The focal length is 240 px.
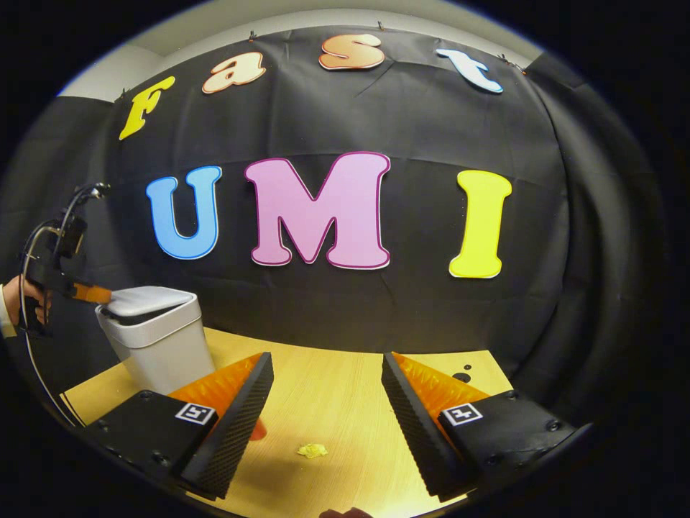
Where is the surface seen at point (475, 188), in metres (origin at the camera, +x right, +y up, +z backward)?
(0.332, 0.199, -0.487)

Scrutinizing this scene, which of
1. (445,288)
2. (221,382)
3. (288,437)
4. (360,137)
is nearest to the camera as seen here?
(221,382)

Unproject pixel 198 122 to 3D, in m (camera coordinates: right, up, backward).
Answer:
(-0.432, 0.489, -0.481)

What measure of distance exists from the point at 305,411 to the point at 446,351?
0.47 meters

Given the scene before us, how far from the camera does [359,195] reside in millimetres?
510

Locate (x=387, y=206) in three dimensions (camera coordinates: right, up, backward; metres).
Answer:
(0.099, 0.138, -0.516)

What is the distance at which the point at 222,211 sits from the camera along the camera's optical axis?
1.809 feet

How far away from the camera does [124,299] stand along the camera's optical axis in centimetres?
32.2

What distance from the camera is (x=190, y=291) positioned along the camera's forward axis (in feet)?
2.10

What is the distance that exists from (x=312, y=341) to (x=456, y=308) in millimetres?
444

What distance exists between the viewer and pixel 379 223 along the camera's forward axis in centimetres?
52.4

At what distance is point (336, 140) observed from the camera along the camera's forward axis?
488mm

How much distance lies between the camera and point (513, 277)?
1.745 feet

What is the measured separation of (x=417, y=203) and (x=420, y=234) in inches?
3.35

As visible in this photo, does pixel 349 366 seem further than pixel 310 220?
Yes

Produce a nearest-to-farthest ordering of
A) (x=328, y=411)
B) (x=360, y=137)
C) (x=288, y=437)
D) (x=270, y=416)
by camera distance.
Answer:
(x=288, y=437)
(x=270, y=416)
(x=328, y=411)
(x=360, y=137)

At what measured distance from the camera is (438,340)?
2.038 feet

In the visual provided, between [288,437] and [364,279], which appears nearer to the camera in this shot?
[288,437]

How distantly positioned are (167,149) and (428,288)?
92.4 cm

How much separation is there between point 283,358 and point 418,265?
0.50m

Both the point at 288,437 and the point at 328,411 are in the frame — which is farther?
the point at 328,411

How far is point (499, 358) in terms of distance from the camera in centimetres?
62.2

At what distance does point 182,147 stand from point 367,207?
1.980ft
